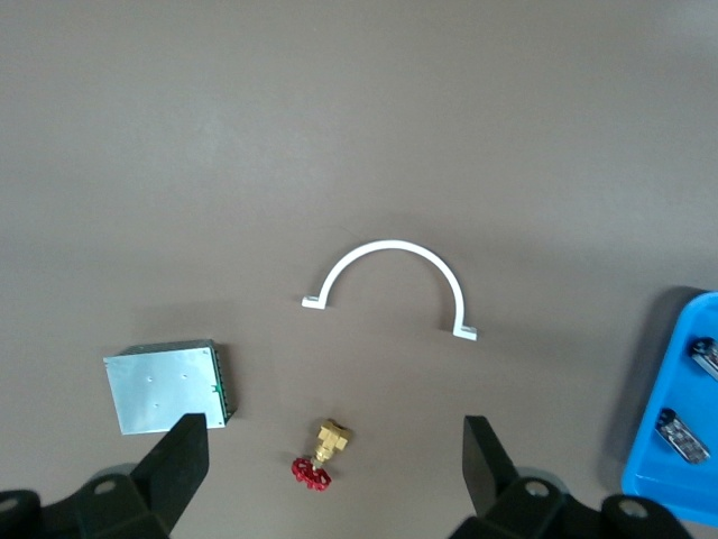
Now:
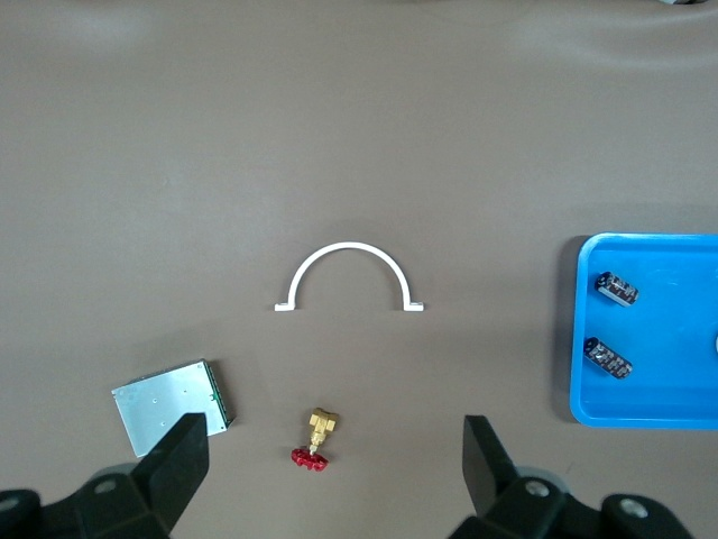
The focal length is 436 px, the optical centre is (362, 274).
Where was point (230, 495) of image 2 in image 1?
[217, 490]
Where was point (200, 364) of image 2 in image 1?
[206, 349]
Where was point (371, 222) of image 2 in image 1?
[436, 222]
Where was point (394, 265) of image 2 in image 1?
[452, 279]
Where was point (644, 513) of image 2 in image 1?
on the gripper
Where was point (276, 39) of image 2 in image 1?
out of view
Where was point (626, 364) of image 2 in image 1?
[704, 449]
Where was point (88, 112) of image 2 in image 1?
[118, 22]
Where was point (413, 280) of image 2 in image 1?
[471, 300]
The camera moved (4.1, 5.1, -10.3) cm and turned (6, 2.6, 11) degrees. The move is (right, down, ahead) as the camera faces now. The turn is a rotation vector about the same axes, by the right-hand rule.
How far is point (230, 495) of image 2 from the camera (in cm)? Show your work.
In image 1: (217, 490)
Lens distortion: small
With the camera's turn undone = (217, 490) rotated by (-6, -2.6, -11) degrees = (237, 582)
Shift in y = 582 - 495 = 87 px
Pixels from centre = 582 - 274 = 308 px
Depth = (focal length · move down - pixels from centre · move ahead) / shift = (436 · 5.1 - 308 · (-10.3)) / 87 = (2223.6 - (-3172.4)) / 87 = 5396 / 87 = 62.0 cm
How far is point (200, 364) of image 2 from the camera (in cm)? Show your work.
In image 1: (206, 349)
Lens distortion: small
With the camera's turn undone = (206, 349) rotated by (-6, -2.6, -11) degrees = (201, 430)
Shift in y = 430 - 364 = 66 px
Pixels from centre = 430 - 274 = 156 px
Depth = (focal length · move down - pixels from centre · move ahead) / shift = (436 · 5.1 - 156 · (-10.3)) / 66 = (2223.6 - (-1606.8)) / 66 = 3830.4 / 66 = 58.0 cm
